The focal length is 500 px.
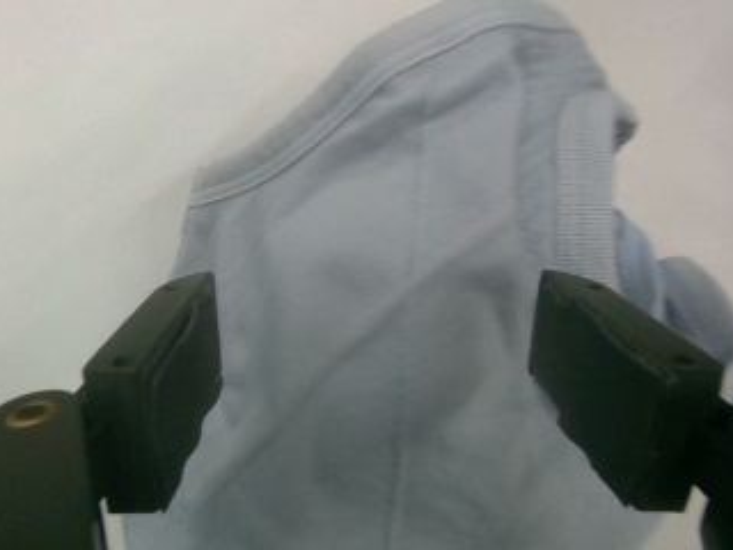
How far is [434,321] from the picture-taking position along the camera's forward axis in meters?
0.169

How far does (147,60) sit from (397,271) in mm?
174

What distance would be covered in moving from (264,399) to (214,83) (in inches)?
6.37

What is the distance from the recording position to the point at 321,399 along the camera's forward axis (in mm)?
164

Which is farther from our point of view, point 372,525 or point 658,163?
point 658,163

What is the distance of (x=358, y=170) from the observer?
189mm

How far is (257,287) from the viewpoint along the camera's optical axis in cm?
18.1

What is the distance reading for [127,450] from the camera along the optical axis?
0.065 meters

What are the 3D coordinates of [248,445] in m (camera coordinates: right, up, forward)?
(-0.039, -0.056, 0.161)

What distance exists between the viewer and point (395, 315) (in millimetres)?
171

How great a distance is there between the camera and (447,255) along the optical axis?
0.173 meters

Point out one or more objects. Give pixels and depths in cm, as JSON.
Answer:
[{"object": "cloth", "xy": [392, 250], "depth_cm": 17.7}]

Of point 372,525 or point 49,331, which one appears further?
point 49,331

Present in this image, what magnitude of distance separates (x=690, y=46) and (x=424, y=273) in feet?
0.803

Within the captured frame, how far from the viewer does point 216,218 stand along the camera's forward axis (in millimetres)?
193

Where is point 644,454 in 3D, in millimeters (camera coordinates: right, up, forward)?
(38, -25, 71)

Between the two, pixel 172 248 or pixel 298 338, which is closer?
pixel 298 338

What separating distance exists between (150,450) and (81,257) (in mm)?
164
